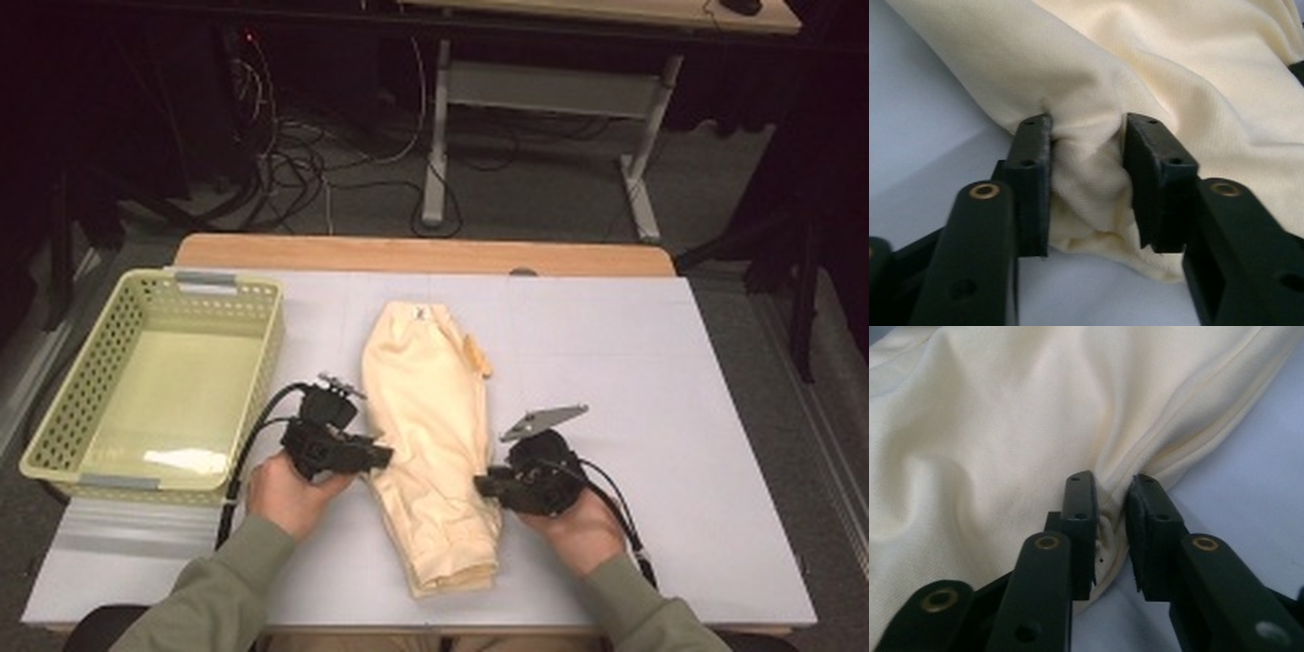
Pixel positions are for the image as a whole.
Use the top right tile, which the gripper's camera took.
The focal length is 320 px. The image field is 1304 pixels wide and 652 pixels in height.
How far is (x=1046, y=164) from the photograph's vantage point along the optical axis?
84 millimetres

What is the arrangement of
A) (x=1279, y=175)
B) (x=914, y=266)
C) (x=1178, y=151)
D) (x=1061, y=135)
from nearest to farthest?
(x=914, y=266), (x=1178, y=151), (x=1061, y=135), (x=1279, y=175)

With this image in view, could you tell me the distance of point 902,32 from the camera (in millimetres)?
123

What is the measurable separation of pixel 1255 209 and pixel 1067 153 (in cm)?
5.7

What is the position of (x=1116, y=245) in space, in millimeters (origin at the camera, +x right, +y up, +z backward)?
(11, -31, -123)

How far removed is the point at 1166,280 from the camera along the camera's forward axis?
5.36 inches

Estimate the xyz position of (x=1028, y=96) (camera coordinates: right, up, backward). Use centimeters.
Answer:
(-2.0, 2.3, -11.1)

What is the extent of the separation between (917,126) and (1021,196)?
0.065m

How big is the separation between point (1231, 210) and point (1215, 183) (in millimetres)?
12

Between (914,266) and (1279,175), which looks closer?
(914,266)

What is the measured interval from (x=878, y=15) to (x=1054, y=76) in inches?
3.07

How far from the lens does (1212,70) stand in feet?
0.542

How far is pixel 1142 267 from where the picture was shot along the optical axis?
0.131 metres

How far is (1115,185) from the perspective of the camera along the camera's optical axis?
4.18 inches

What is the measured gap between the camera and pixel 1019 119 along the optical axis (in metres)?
0.115

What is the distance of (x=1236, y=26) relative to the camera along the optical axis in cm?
17.2

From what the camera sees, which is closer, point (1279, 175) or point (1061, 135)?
point (1061, 135)
